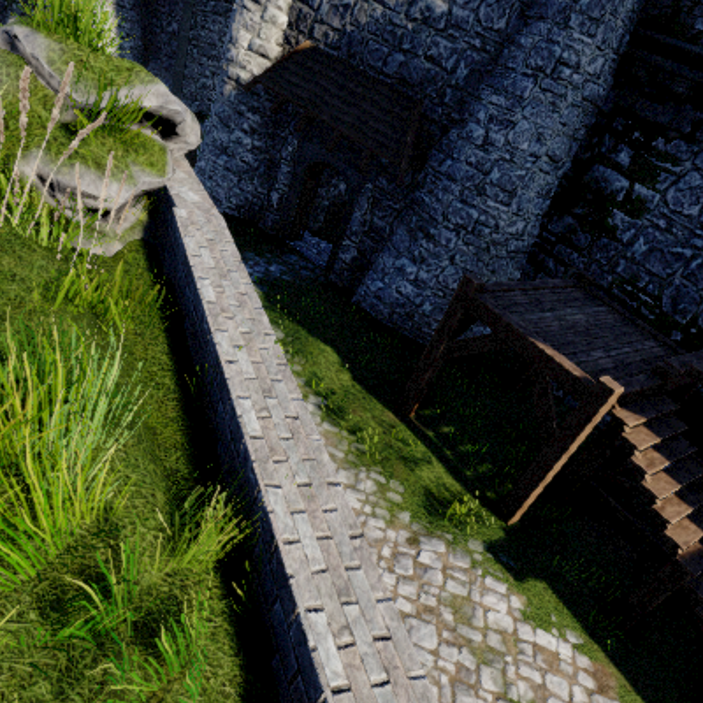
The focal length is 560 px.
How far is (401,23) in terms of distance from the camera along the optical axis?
1448 cm

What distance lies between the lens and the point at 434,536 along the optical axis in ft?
30.5

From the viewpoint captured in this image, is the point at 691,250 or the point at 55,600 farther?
the point at 691,250

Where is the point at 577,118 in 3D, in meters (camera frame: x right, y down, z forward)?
(4.71, -4.83, 12.81)

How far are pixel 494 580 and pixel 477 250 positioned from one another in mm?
7735

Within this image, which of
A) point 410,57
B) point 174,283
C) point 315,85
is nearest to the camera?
point 174,283

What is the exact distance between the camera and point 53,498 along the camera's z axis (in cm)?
234

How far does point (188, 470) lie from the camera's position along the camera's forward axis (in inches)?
139

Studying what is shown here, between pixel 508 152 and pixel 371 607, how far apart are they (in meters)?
12.0

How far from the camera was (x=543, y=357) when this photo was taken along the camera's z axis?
9.32 m

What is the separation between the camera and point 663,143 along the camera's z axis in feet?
42.5

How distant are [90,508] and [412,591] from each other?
22.1 ft

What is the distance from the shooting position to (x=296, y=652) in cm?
246

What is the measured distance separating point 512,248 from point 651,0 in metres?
5.29

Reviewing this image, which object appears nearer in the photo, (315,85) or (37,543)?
(37,543)

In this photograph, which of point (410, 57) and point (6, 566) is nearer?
point (6, 566)

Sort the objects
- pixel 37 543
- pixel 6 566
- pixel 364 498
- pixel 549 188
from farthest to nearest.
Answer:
1. pixel 549 188
2. pixel 364 498
3. pixel 37 543
4. pixel 6 566

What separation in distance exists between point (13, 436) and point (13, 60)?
15.6ft

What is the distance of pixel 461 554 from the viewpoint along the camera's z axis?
909 cm

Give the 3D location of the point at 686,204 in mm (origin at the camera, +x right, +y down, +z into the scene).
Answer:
(6961, -2987, 12688)

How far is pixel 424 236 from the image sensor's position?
14323mm

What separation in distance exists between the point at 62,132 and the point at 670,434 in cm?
941

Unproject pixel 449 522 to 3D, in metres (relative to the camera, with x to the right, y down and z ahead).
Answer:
(1.67, 3.03, 9.71)
